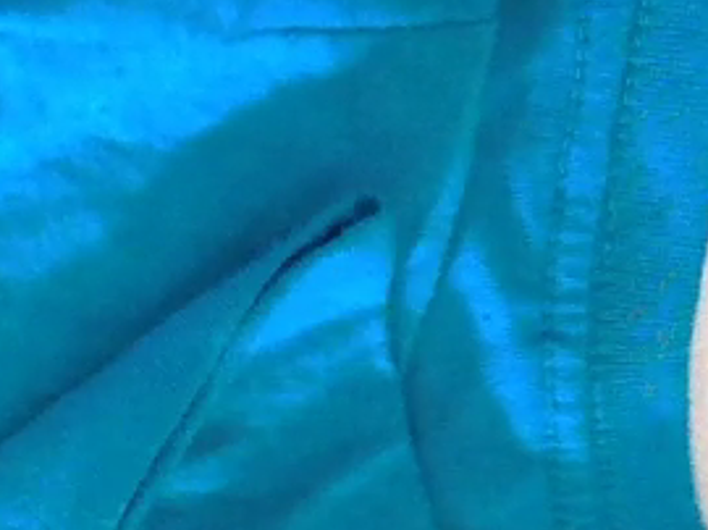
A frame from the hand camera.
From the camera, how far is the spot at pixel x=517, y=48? 133mm
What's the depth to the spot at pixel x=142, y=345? 136mm
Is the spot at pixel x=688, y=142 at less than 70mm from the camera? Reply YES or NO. NO
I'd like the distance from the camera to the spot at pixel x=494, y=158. 137mm
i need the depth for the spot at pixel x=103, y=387 136mm
